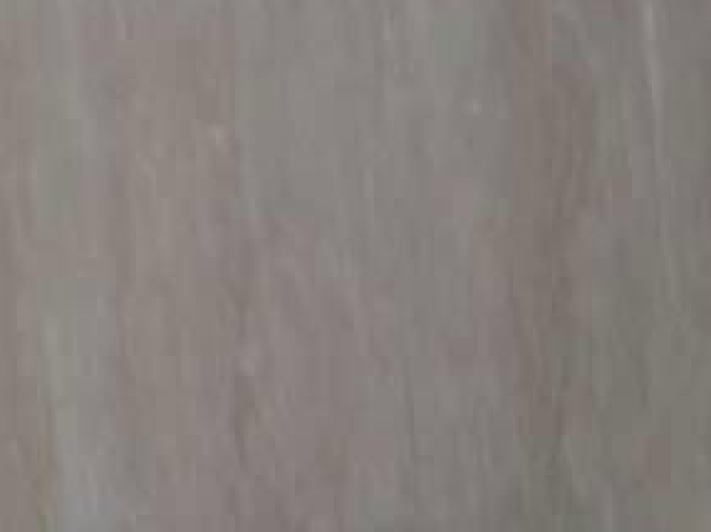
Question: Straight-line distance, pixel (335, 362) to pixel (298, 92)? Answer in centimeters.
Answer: 11.7

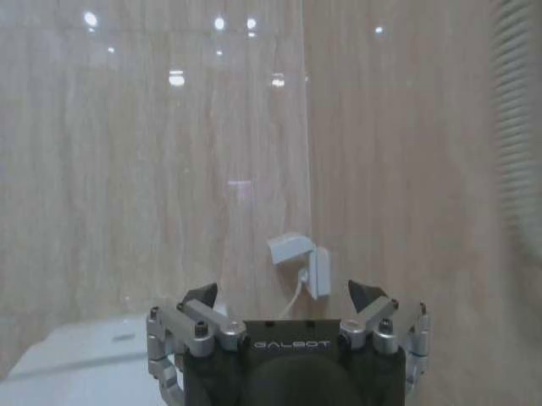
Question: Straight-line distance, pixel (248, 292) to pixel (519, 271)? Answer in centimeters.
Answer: 67.2

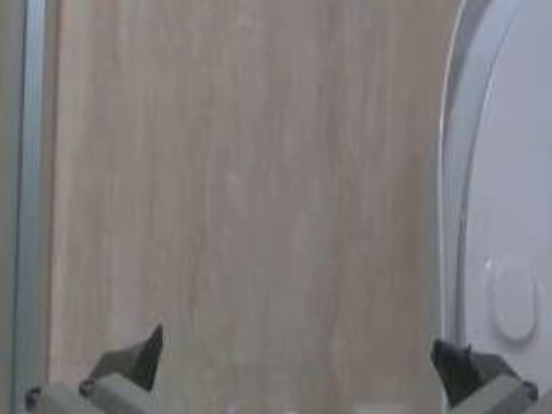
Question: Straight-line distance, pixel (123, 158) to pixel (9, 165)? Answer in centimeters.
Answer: 13.5

